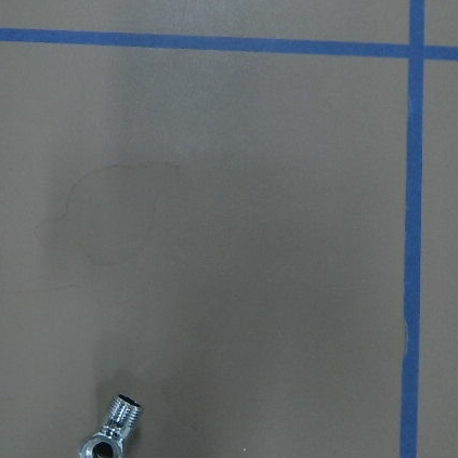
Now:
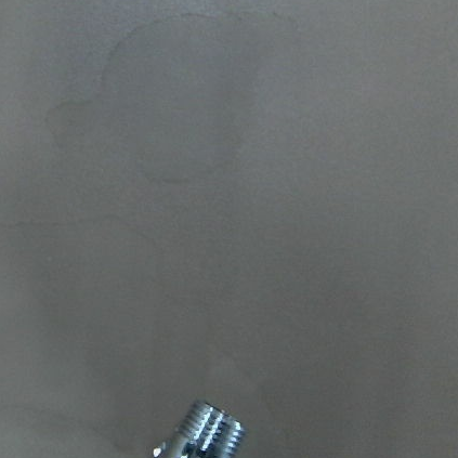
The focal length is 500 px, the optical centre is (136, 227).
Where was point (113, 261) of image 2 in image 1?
[73, 311]
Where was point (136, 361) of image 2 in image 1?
[87, 369]
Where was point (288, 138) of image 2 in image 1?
[174, 237]
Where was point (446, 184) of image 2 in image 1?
[267, 262]
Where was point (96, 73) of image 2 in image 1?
[63, 202]
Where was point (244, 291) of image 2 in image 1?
[148, 328]
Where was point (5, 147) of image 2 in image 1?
[12, 247]
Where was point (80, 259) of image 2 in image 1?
[55, 310]
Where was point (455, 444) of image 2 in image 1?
[273, 417]
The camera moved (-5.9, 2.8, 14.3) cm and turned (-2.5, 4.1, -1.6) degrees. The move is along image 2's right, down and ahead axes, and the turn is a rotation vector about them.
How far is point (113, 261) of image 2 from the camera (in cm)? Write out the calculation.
Match in image 1: (73, 311)
Lens distortion: small
Without the rotation = (73, 311) rotated by (2.5, -4.1, 1.6) degrees = (35, 287)
Shift in x = 35 − 113 = -78 px
Pixels from centre = 35 − 136 = -101 px
Depth = (focal length × move right − pixels from centre × move ahead) ÷ shift = (500 × (-5.9) − (-101) × 14.3) ÷ (-78) = (-2950 − (-1444.3)) ÷ (-78) = -1505.7 ÷ (-78) = 19.3 cm
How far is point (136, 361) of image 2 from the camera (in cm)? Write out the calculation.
Match in image 1: (87, 369)
Lens distortion: small
Without the rotation = (87, 369) rotated by (2.5, -4.1, 1.6) degrees = (48, 345)
Shift in x = 48 − 136 = -88 px
Pixels from centre = 48 − 136 = -88 px
Depth = (focal length × move right − pixels from centre × move ahead) ÷ shift = (500 × (-5.9) − (-88) × 14.3) ÷ (-88) = (-2950 − (-1258.4)) ÷ (-88) = -1691.6 ÷ (-88) = 19.2 cm
